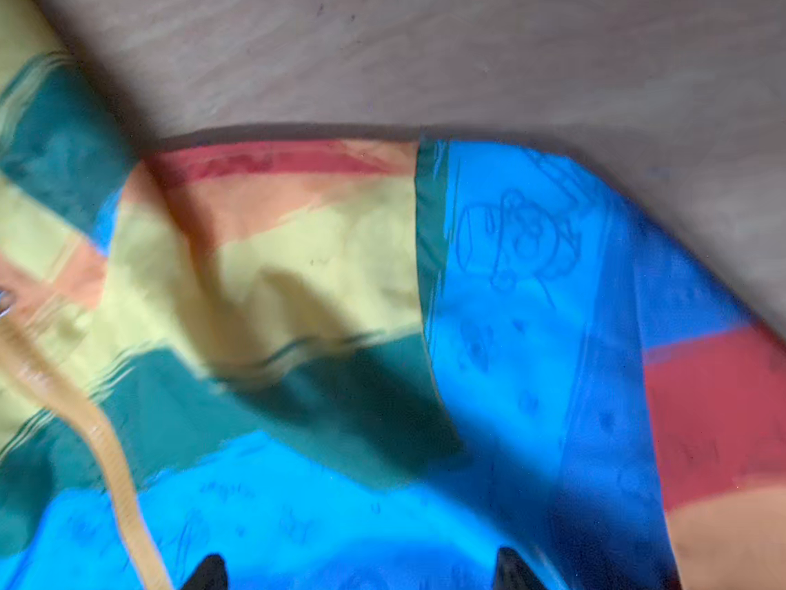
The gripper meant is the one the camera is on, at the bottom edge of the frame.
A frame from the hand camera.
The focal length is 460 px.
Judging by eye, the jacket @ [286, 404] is 6.9 inches from the camera.
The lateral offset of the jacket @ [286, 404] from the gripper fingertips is 0.9 inches to the left.
